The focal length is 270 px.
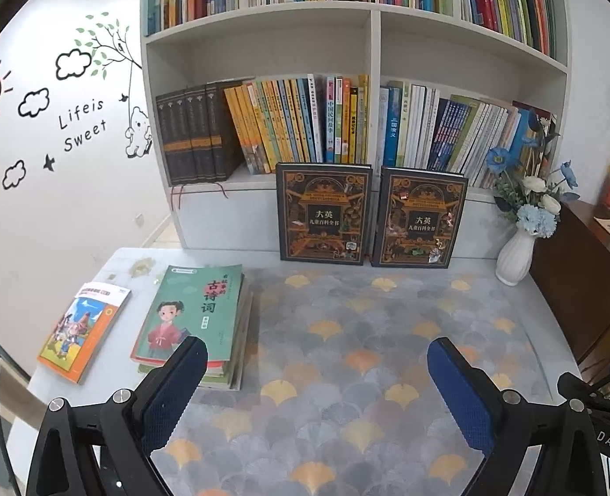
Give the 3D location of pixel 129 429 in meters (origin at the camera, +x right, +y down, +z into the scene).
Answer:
(-0.049, 0.049, 0.050)

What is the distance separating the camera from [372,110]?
46.4 cm

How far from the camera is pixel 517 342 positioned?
0.396 meters

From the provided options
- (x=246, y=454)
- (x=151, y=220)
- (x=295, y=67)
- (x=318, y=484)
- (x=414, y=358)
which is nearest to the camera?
(x=318, y=484)

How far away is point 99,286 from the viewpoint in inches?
21.92

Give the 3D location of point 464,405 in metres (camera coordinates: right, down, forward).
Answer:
(0.054, 0.053, 0.068)

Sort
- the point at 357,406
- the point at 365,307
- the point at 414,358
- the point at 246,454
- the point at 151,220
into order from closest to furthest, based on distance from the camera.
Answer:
the point at 246,454 → the point at 357,406 → the point at 414,358 → the point at 365,307 → the point at 151,220

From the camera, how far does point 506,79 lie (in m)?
0.503

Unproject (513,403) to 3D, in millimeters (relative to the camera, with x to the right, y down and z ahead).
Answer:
(64, 47, 54)

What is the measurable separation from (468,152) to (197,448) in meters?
0.784

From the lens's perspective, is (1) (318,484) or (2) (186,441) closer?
(1) (318,484)

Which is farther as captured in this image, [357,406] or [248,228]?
[248,228]

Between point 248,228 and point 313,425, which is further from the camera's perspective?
point 248,228

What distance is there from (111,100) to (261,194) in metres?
1.726

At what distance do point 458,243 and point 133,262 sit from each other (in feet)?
2.938

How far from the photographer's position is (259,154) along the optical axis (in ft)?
1.941

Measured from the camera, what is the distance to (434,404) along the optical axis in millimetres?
333

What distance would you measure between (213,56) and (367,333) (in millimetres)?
785

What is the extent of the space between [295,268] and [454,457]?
50.8 cm

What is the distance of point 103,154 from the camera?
1390mm

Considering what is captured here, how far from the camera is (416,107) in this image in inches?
19.19

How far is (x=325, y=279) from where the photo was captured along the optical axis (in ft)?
1.938

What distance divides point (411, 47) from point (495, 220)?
50.4 cm
